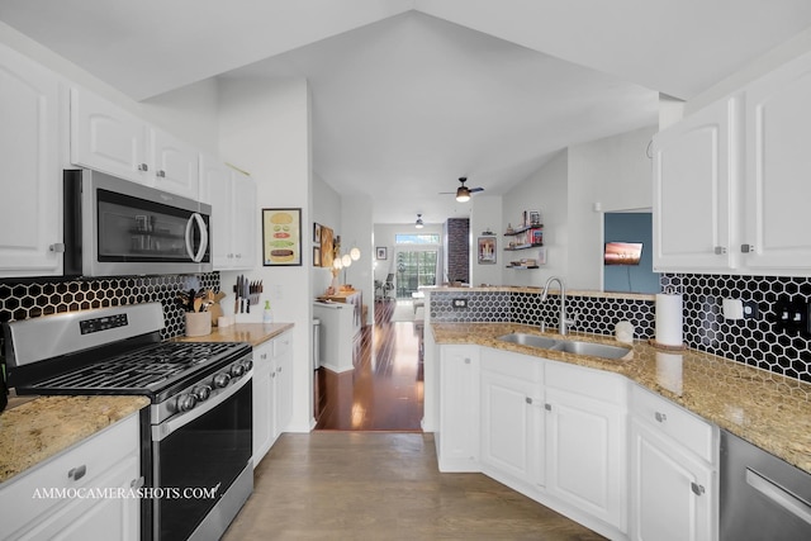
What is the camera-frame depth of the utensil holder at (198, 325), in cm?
225.0
